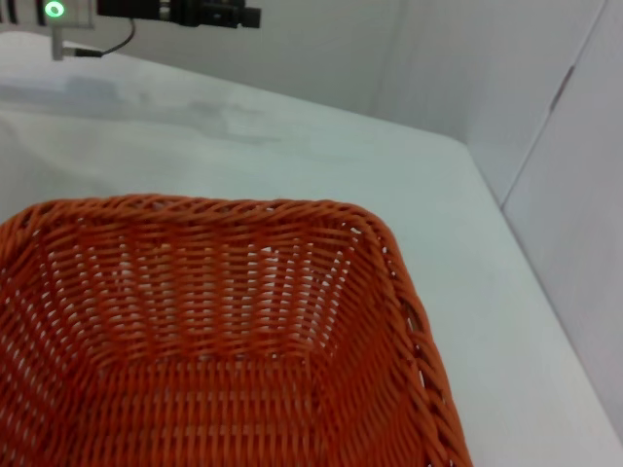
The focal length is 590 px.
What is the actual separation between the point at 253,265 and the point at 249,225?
0.078 ft

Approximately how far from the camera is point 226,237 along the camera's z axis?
29.0 cm

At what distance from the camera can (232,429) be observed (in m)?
0.303

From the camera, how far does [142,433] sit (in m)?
0.289

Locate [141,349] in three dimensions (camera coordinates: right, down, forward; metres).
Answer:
(-0.095, 0.062, 0.318)

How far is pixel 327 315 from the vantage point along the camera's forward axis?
0.334 m

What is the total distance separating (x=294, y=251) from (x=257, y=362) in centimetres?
8.0

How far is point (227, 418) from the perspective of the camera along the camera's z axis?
30.7 cm

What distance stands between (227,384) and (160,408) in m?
0.039

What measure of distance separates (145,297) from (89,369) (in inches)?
1.90

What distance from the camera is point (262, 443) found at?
29.8 centimetres

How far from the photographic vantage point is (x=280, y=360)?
1.144ft

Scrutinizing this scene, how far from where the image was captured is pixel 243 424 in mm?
308

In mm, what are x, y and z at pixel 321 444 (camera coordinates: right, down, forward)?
(2, 109, 309)

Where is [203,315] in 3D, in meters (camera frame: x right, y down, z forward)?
(-0.061, 0.044, 0.317)

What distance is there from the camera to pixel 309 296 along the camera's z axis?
0.325 metres
